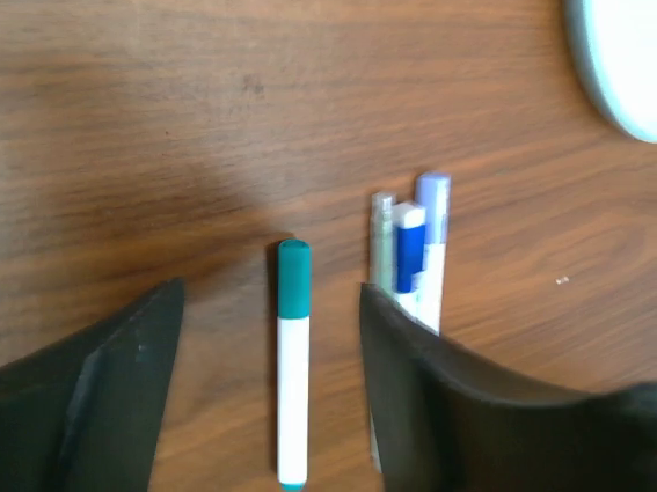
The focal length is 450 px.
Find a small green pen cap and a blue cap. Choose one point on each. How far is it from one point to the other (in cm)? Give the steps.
Small green pen cap: pixel (294, 255), depth ~ 17.0 cm
Blue cap: pixel (433, 185), depth ~ 19.2 cm
Difference across the image ~ 6.5 cm
Depth difference = 19.2 - 17.0 = 2.2 cm
Straight-line distance = sqrt(difference across the image**2 + depth difference**2) = sqrt(6.5**2 + 2.2**2) = 6.9 cm
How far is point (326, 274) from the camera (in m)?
0.192
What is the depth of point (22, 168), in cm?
13.4
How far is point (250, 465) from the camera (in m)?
0.206
